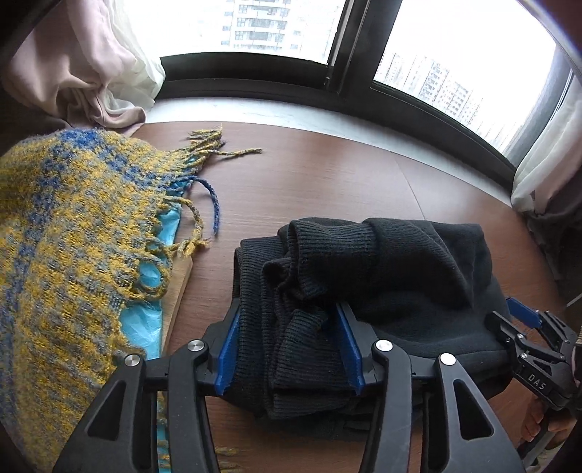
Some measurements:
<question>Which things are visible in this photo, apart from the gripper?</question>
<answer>A folded black garment, a yellow and blue knitted cloth, a light blue item, a brown wooden table, curtains and windows are visible.</answer>
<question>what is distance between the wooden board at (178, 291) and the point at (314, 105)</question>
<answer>They're about 44.0 cm apart.</answer>
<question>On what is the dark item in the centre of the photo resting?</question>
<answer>The dark item is resting on a brown wooden surface.</answer>
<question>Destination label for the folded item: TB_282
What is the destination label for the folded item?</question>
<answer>The destination label for the folded item is TB_282.</answer>
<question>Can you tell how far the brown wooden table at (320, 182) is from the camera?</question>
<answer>I'd say 26.8 cm.</answer>
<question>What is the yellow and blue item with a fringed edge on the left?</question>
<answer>A knitted cloth</answer>
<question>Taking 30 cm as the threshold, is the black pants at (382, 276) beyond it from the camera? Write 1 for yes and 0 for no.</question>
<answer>0</answer>
